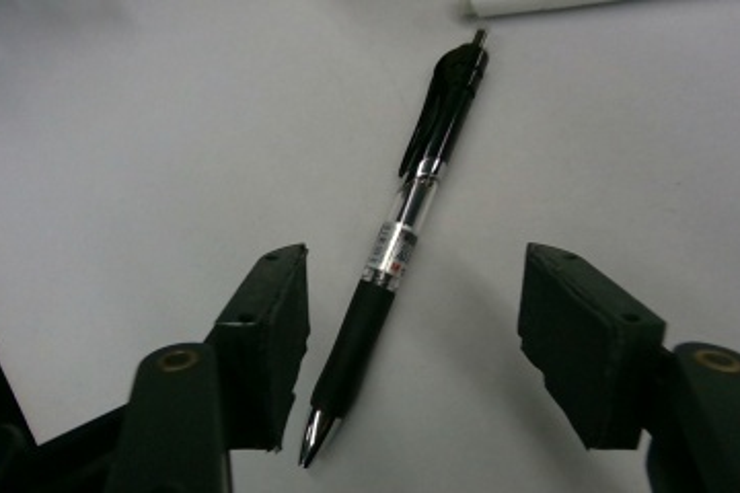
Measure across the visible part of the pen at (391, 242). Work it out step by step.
Physical size: about 14.1 cm
Opposite edges: (304, 464), (469, 44)
Size in pixels = sqrt((469 - 304)^2 + (464 - 44)^2) = 451 px
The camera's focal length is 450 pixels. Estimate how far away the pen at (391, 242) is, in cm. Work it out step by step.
Distance from the camera = focal length * physical size / size in pixels = 450 * 14.1 / 451 = 14.1 cm
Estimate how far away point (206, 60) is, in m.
0.172
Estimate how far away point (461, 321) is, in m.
0.131
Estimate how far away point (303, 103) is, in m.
0.160
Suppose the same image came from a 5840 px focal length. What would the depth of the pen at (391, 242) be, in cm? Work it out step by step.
Distance from the camera = focal length * physical size / size in pixels = 5840 * 14.1 / 451 = 182.6 cm
